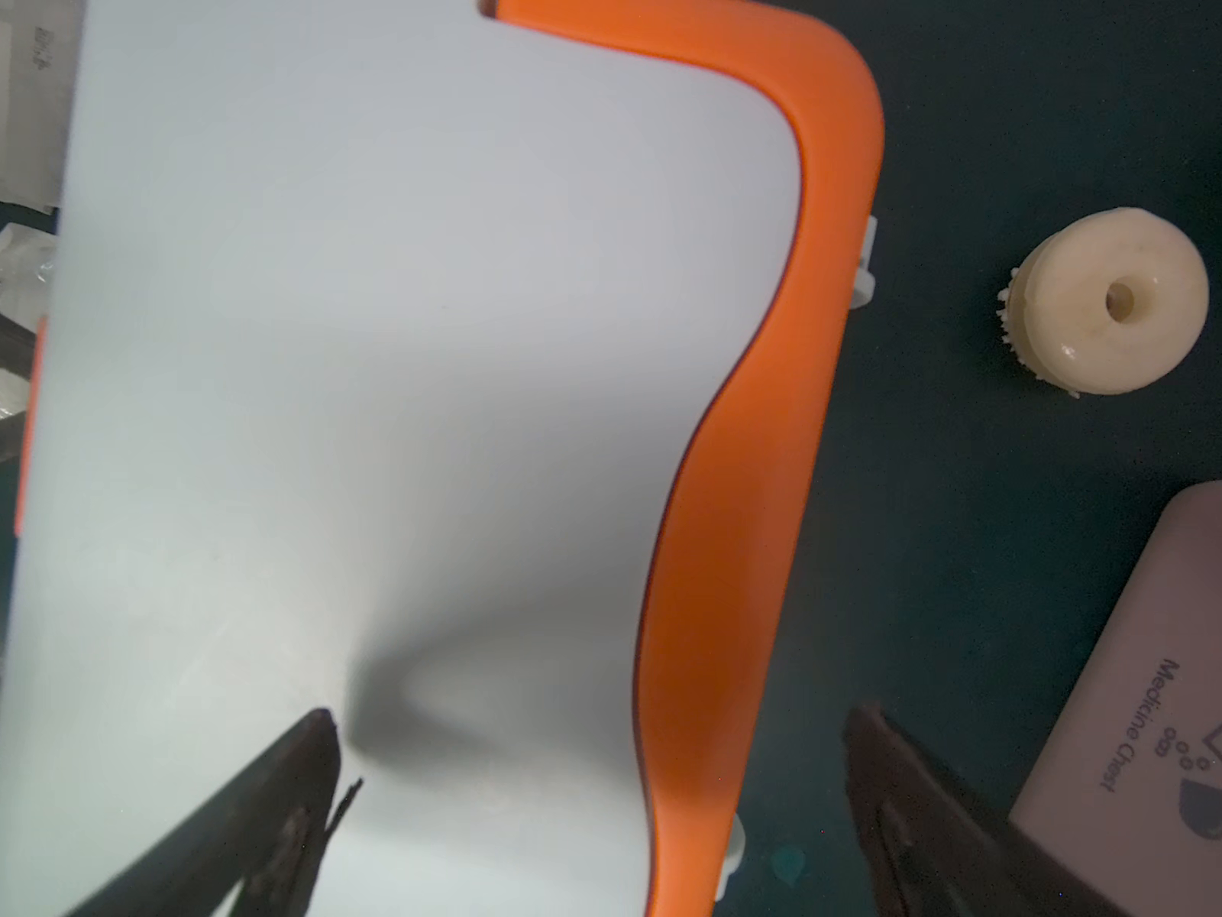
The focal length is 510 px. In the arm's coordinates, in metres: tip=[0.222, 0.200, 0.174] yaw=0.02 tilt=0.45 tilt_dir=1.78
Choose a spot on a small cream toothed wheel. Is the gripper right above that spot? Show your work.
Small cream toothed wheel: pixel (1105, 297)
Spot straight below the gripper: (587, 721)
Offset right in the picture: about 0.207 m
Offset up in the picture: about 0.111 m
Picture right, in the arm's axes = (cos(yaw), sin(yaw)) = (cos(0.02), sin(0.02)) = (1.000, 0.020)
Picture up, in the arm's axes = (-sin(yaw), cos(yaw)) = (-0.020, 1.000)
Move = offset right * picture right + offset up * picture up = 0.207 * (1.000, 0.020) + 0.111 * (-0.020, 1.000) = (0.205, 0.115) m
Target = tip + move = (0.222, 0.200) + (0.205, 0.115) = (0.427, 0.315) m
Length of the move = sqrt(0.205^2 + 0.115^2) = 0.235 m
Lined up (within 0.02 m)? 0.235 >= 0.02, so no
